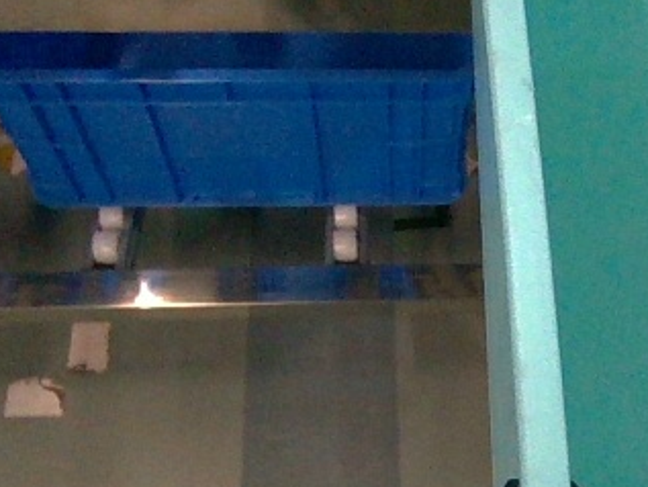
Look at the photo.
Estimate the distance from the camera to the spot at [193, 109].
0.733 m.
I'd like the distance from the camera to the spot at [610, 174].
0.173 m.
Quick one: depth of the spot at [162, 189]?
0.822 m.
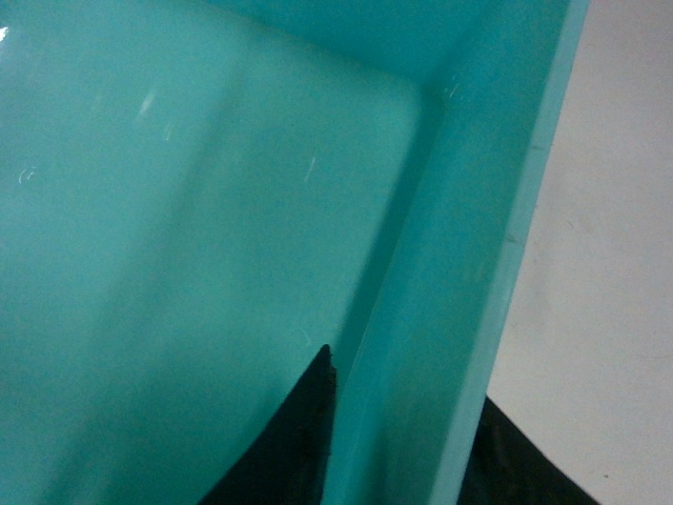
Estimate the distance from the camera to the spot at [423, 483].
0.070 m.
I'd like the distance from the camera to the spot at [22, 278].
0.159 m.
Quick one: depth of the spot at [151, 40]?
0.184 m.
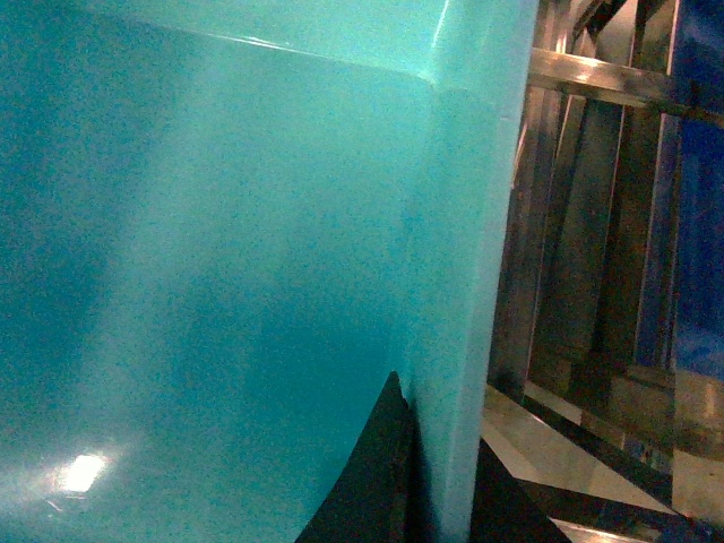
Estimate the distance from the camera to the spot at [284, 291].
0.162 m.
I'd like the distance from the camera to the spot at [389, 449].
0.074 m.
Quick one: depth of the spot at [388, 175]?
0.168 m.
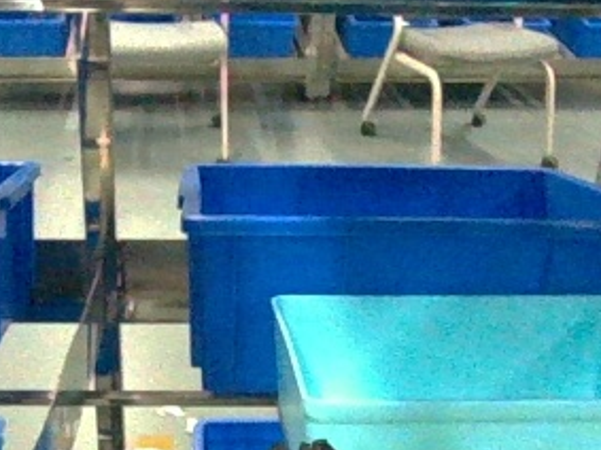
Estimate the distance from the camera to the spot at [207, 397].
0.818 m.
I'd like the distance from the camera to the spot at [92, 172].
1.037 m.
Quick one: depth of the spot at [519, 172]?
1.156 m.
